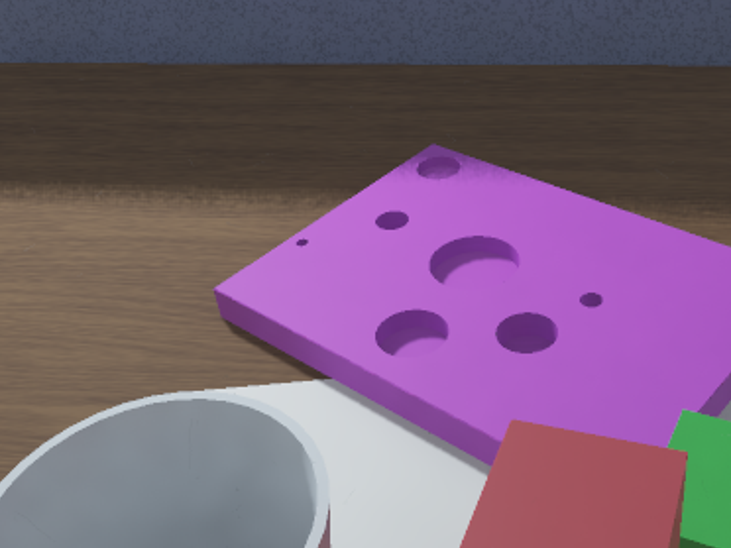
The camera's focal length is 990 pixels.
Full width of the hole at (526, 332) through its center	25mm
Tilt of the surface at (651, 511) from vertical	90°
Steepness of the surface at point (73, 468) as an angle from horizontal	82°
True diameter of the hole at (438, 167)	23mm
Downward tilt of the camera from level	36°
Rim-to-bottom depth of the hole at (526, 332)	12mm
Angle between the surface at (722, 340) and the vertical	90°
